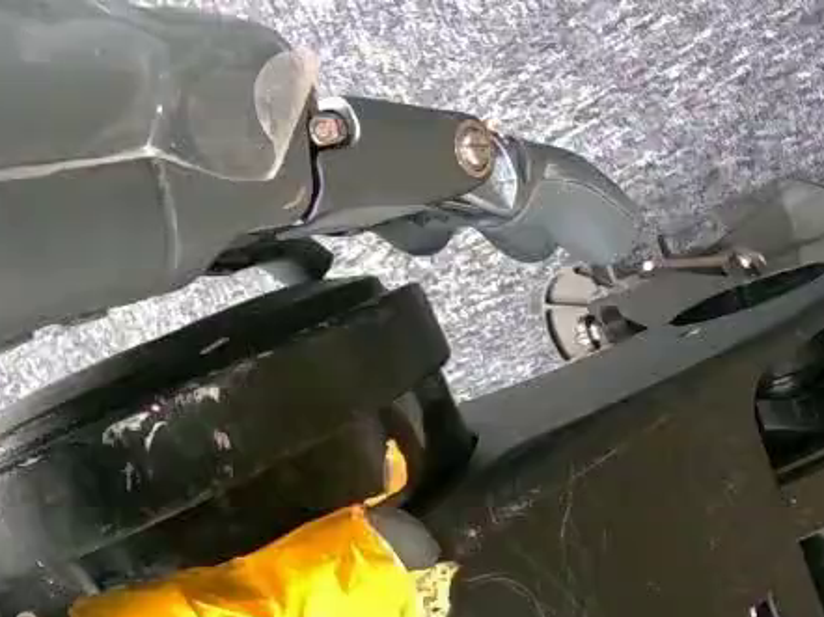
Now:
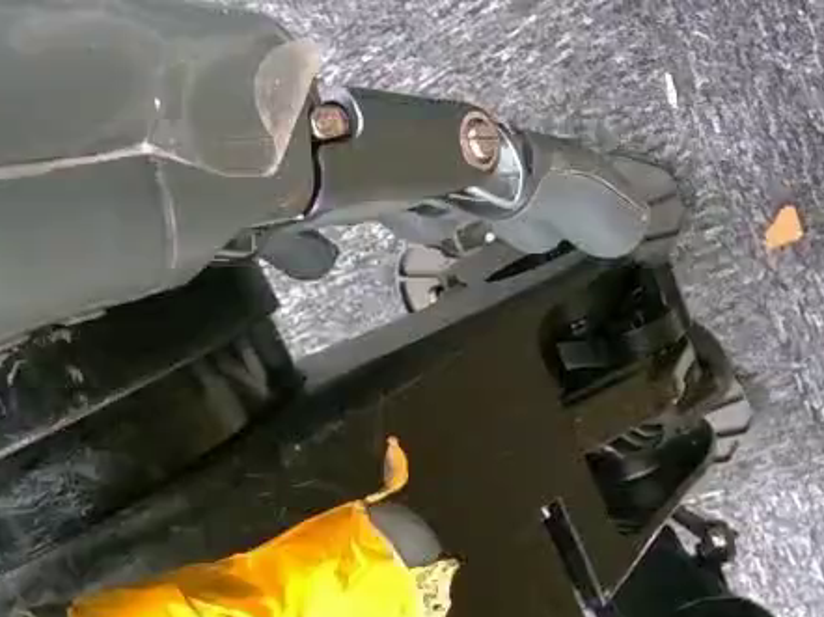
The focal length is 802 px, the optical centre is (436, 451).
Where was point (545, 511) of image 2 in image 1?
[752, 612]
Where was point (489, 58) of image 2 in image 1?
[656, 76]
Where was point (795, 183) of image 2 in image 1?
out of view
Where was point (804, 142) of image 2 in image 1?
out of view
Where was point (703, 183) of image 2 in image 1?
out of view
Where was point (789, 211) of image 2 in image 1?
out of view
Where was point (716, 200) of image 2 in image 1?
out of view
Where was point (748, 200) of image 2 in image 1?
out of view
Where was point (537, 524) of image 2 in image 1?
out of view
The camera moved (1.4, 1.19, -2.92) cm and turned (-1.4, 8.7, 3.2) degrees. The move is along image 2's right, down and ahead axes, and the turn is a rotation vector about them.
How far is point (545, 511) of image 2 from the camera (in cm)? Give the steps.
Match in image 1: (752, 612)
Lens distortion: small
Without the rotation = (752, 612) rotated by (1.4, -8.7, -3.2) degrees = (625, 571)
Parallax in x = 625 - 545 = 80 px
Pixels from centre = 625 - 436 = 189 px
Depth = (focal length × move right - pixels from centre × move ahead) / parallax = (802 × 1.4 - 189 × (-2.92)) / 80 = (1122.8 - (-551.88)) / 80 = 1674.68 / 80 = 20.9 cm
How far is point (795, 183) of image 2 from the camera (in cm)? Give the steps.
Match in image 1: out of view, so can't triangulate
Depth by eye ≈ 55.2 cm
